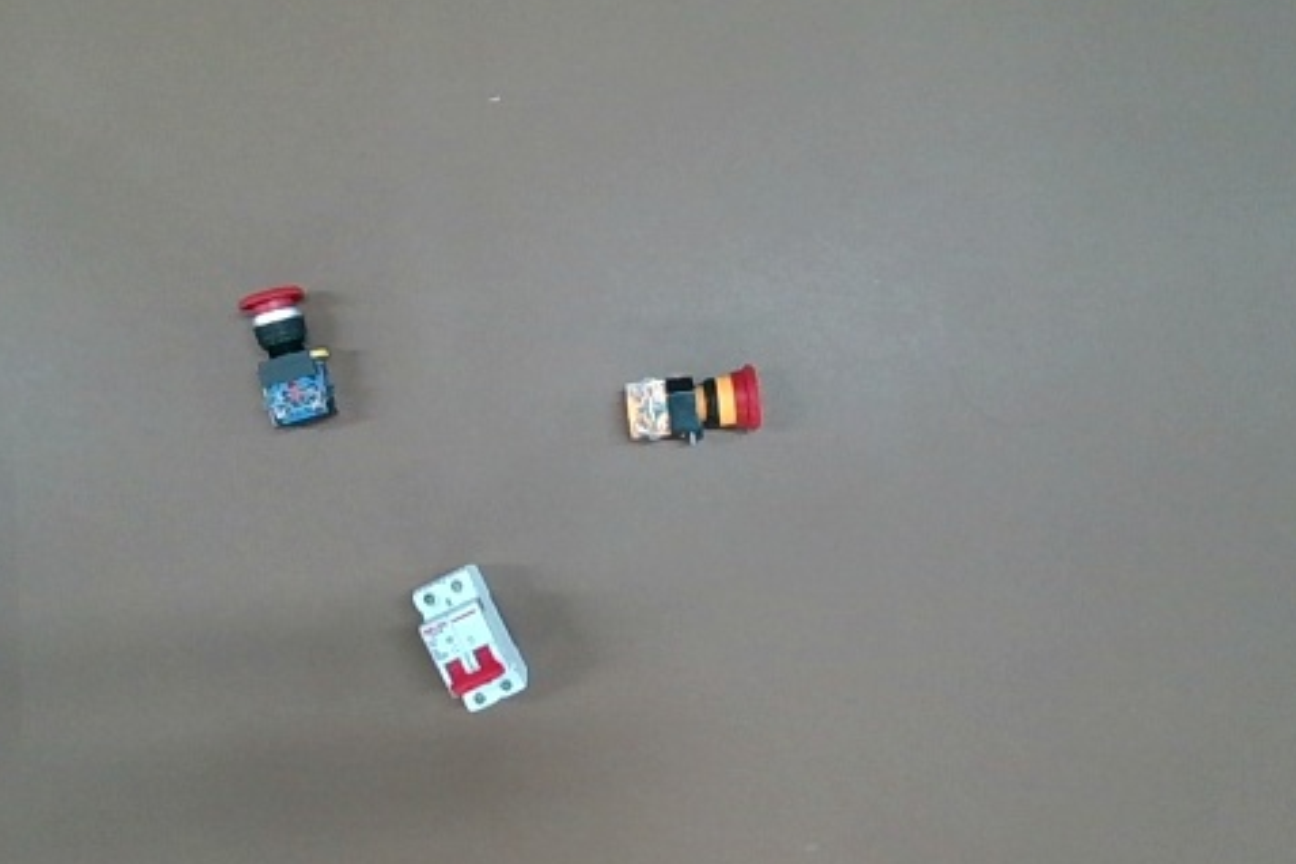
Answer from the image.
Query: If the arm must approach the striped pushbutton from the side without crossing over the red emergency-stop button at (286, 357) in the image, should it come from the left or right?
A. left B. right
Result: B
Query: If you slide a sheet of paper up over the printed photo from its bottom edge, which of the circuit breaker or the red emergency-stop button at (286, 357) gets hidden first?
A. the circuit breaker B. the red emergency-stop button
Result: A
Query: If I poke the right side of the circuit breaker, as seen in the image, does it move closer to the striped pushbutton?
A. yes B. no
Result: B
